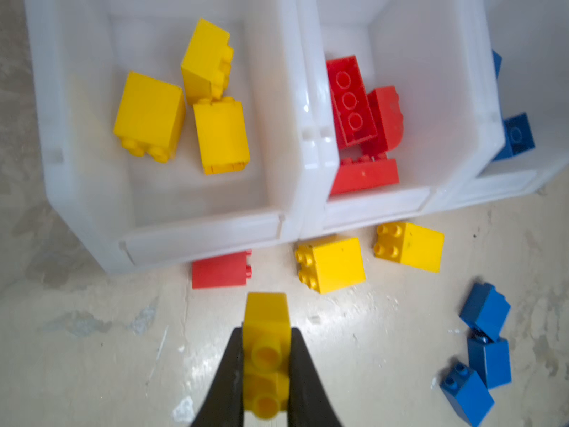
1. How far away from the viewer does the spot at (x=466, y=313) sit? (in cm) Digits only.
23.9
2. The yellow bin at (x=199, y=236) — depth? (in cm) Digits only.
13.8
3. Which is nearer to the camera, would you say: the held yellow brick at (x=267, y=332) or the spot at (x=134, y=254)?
held yellow brick at (x=267, y=332)
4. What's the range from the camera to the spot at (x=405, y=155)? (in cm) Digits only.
20.2
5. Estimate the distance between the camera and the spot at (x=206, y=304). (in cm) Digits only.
17.8
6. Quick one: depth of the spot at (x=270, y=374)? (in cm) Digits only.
7.9
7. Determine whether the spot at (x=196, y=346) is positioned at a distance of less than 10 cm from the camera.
Nope
